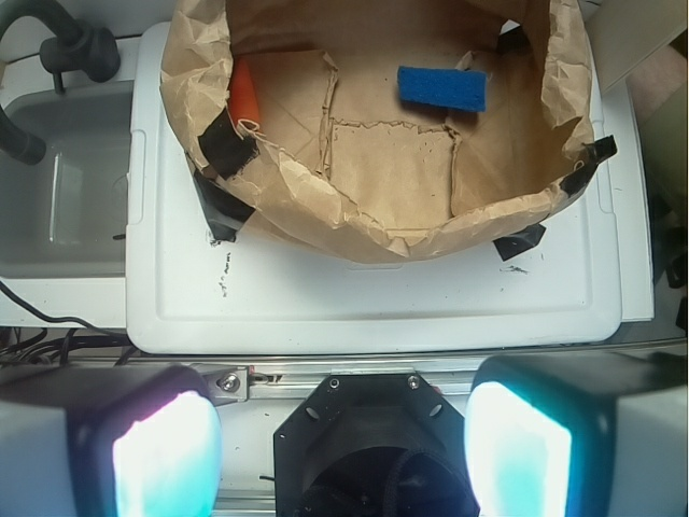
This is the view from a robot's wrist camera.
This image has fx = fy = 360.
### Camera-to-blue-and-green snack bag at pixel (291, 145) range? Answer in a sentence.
This image doesn't seem to have a blue-and-green snack bag in it.

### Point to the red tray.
This photo doesn't show any red tray.

### Locate a blue sponge and estimate the distance from the camera (centimeters).
(441, 87), 27.1cm

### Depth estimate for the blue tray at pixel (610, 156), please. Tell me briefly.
There isn't a blue tray in this view.

### Locate the white lid and estimate the distance from the camera (centimeters).
(366, 303), 28.9cm

### The spot at pixel (241, 471) closer than 20cm to the lens? (Y/N)
N

